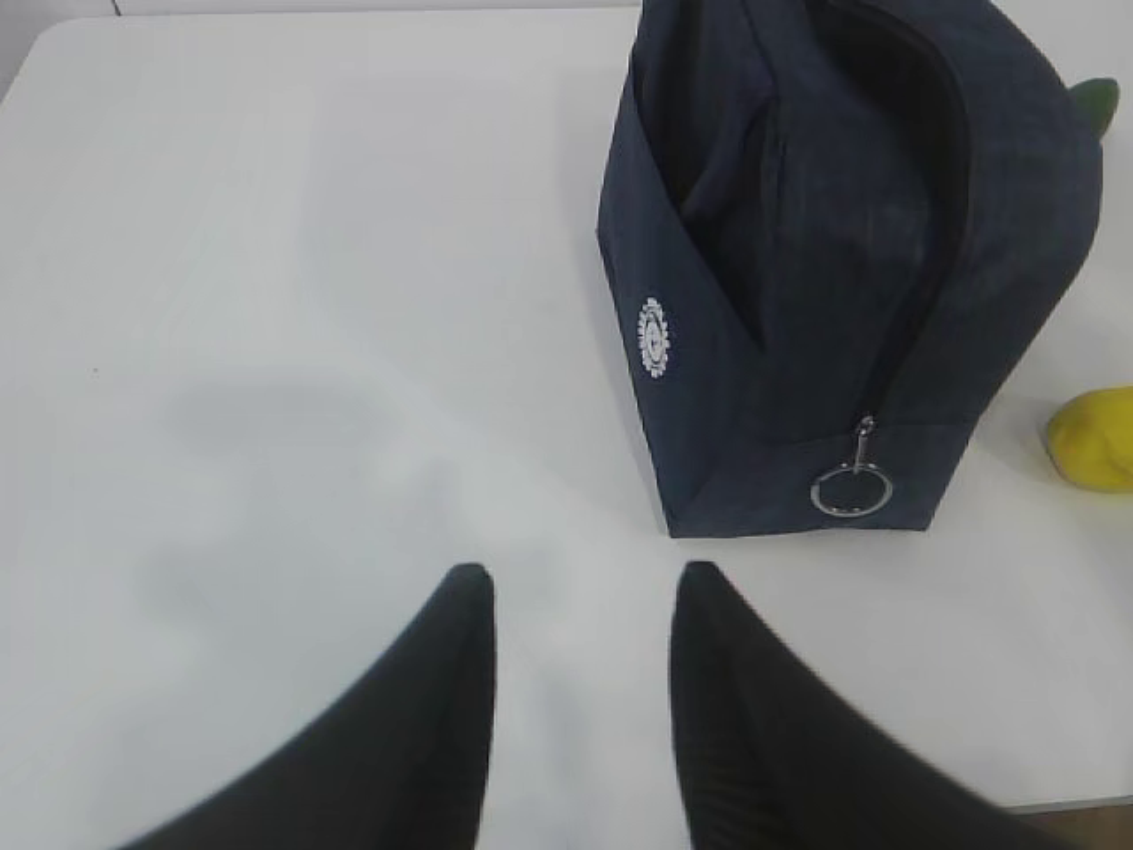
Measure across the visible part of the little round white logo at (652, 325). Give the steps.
Actual span ~ 3.3 cm
Edge pixels: (650, 298), (657, 377)
Apparent span = sqrt((657 - 650)**2 + (377 - 298)**2) = 79 px
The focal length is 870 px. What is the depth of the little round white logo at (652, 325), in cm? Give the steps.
Distance = focal length * actual span / apparent span = 870 * 3.3 / 79 = 36.3 cm
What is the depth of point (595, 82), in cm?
58.3
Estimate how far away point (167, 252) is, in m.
0.472
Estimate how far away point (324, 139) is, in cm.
53.7
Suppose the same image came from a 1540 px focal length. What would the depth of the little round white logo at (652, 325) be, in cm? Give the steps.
Distance = focal length * actual span / apparent span = 1540 * 3.3 / 79 = 64.3 cm
